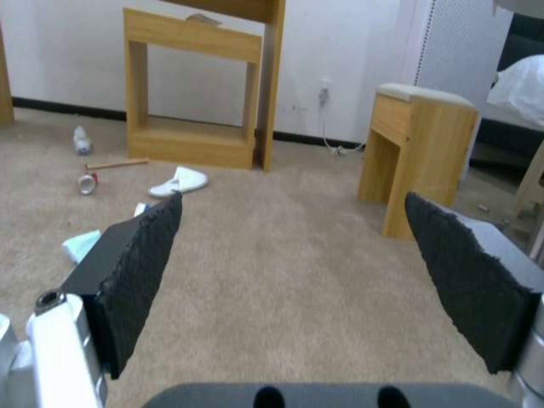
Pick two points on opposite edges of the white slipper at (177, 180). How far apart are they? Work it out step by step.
True size ~ 21.7 cm
Endpoints: (149, 189), (202, 173)
Size in pixels = sqrt((202 - 149)**2 + (189 - 173)**2) = 55 px
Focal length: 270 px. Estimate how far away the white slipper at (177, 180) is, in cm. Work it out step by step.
Depth = focal length * true size / size in pixels = 270 * 21.7 / 55 = 106.5 cm
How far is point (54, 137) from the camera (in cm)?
131.2
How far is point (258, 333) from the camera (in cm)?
56.4
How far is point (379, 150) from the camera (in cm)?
122.5
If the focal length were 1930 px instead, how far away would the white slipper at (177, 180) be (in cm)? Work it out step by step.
Depth = focal length * true size / size in pixels = 1930 * 21.7 / 55 = 761.5 cm
